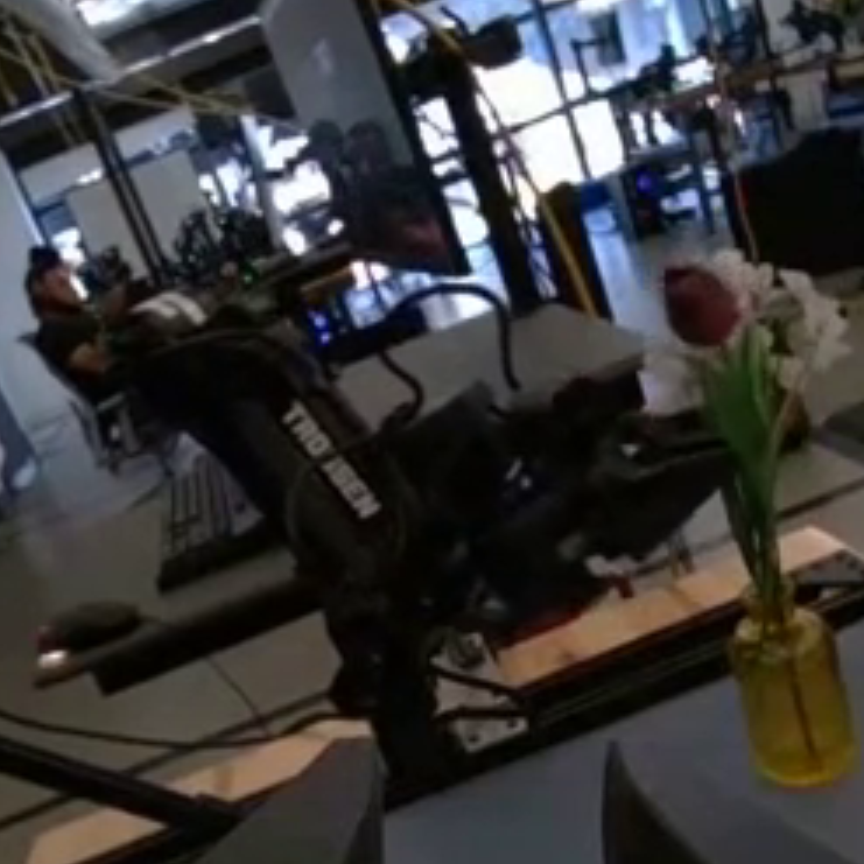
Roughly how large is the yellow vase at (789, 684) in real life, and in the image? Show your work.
Physical span ≈ 11.0 cm
Edges: (776, 618), (811, 786)
Span in pixels = √((811 - 776)² + (786 - 618)²) = 172 px
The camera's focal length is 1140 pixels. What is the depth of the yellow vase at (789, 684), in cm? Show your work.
Depth = focal length × physical span / span in pixels = 1140 × 11.0 / 172 = 72.9 cm
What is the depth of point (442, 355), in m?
1.56
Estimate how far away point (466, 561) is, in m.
0.75
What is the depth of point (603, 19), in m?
4.80
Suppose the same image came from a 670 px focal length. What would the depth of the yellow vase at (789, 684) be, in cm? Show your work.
Depth = focal length × physical span / span in pixels = 670 × 11.0 / 172 = 42.8 cm
